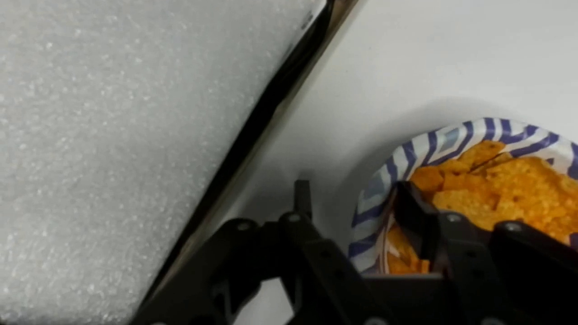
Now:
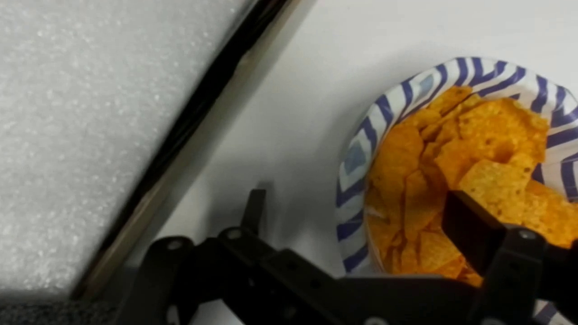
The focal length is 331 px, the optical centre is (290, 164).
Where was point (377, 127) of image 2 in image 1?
[399, 164]
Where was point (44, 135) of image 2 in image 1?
[106, 186]
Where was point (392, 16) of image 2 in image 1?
[411, 58]
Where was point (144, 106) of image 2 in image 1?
[193, 157]
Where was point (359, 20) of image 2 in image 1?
[381, 62]
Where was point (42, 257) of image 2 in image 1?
[102, 298]
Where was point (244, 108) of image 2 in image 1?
[274, 146]
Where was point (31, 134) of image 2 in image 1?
[94, 185]
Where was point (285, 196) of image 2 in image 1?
hidden
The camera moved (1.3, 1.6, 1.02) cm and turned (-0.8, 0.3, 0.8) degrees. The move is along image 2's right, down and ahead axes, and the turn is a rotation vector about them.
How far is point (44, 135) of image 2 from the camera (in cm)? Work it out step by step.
Match in image 1: (106, 186)
Lens distortion: small
Corrected for the turn = (106, 186) rotated by (0.8, -0.3, -0.8) degrees = (104, 184)
Shift in x = 104 - 44 = 60 px
Pixels from centre = 104 - 290 = -186 px
Depth = (focal length × move right - pixels from centre × move ahead) / shift = (331 × 1.3 - (-186) × 1.02) / 60 = (430.3 - (-189.72)) / 60 = 620.02 / 60 = 10.3 cm
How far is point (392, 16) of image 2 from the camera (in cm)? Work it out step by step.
Match in image 1: (411, 58)
Lens distortion: small
Corrected for the turn = (411, 58) rotated by (0.8, -0.3, -0.8) degrees = (408, 51)
Shift in y = 51 - 16 = 35 px
Pixels from centre = 51 - 164 = -113 px
Depth = (focal length × move down - pixels from centre × move ahead) / shift = (331 × 1.6 - (-113) × 1.02) / 35 = (529.6 - (-115.26)) / 35 = 644.86 / 35 = 18.4 cm
